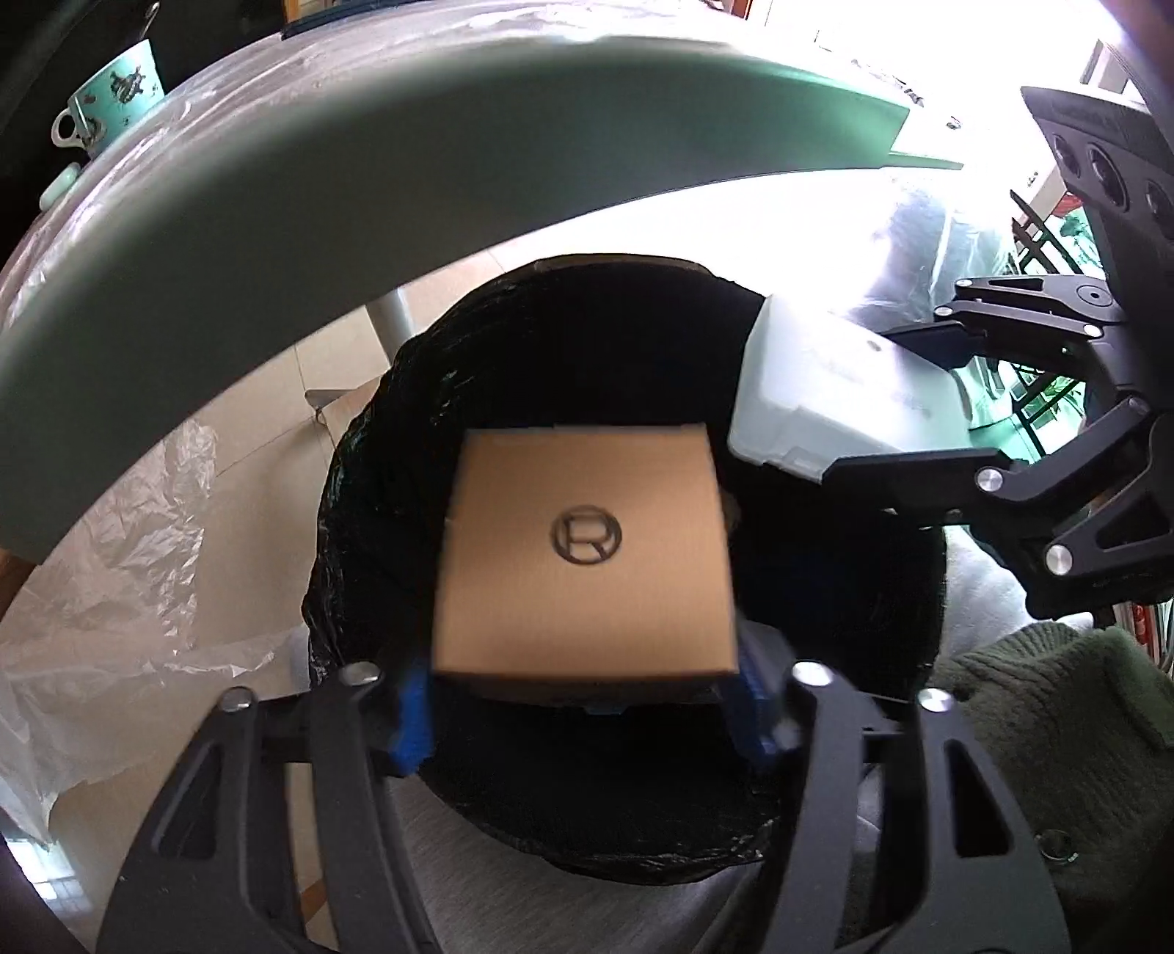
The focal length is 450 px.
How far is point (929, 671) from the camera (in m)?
0.121
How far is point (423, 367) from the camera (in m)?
0.159
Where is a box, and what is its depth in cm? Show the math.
Location: (585, 561)
Opposite edges: (441, 568), (728, 563)
Apparent size = sqrt((728 - 441)^2 + (568 - 563)^2) = 287 px
Actual size ≈ 5.4 cm
Distance = focal length * actual size / apparent size = 450 * 5.4 / 287 = 8.5 cm
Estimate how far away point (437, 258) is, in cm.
6.6
